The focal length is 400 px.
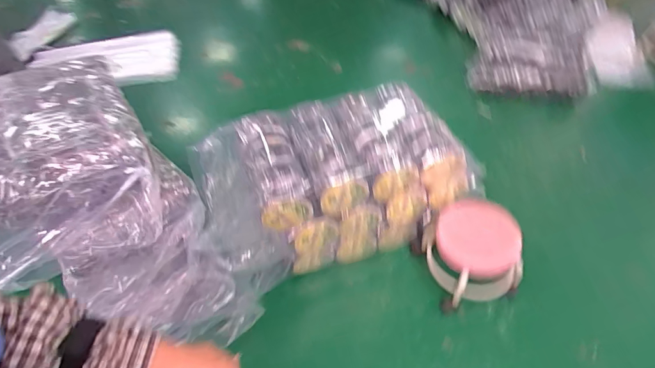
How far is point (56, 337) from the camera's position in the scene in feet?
1.168

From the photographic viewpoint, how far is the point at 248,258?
1.306 m

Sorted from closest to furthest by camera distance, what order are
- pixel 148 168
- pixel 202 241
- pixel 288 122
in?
pixel 148 168 < pixel 202 241 < pixel 288 122

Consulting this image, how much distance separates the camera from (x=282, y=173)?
118.6 centimetres

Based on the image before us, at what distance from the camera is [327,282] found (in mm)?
1507

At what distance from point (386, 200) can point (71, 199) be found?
2.896 feet

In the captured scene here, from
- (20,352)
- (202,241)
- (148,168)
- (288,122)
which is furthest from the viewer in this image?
(288,122)

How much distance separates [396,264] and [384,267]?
4.4 cm

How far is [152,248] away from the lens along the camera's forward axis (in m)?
1.182

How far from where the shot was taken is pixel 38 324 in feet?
1.134

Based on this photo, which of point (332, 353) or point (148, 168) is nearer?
point (148, 168)

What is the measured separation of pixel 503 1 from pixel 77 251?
245.0 cm

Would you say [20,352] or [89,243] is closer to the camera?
[20,352]

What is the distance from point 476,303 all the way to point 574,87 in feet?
4.202

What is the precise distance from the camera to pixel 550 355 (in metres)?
1.310

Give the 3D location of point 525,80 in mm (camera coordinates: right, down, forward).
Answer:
(993, -518, 2018)

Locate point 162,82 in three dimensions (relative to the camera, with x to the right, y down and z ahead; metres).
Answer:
(-0.956, -0.590, 2.326)

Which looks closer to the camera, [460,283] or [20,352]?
[20,352]

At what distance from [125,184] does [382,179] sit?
0.699 m

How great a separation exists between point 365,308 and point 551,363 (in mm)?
617

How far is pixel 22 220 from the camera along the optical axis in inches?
39.50

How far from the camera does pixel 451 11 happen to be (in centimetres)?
260.4

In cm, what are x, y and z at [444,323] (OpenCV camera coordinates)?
(39.4, 46.9, 134.9)
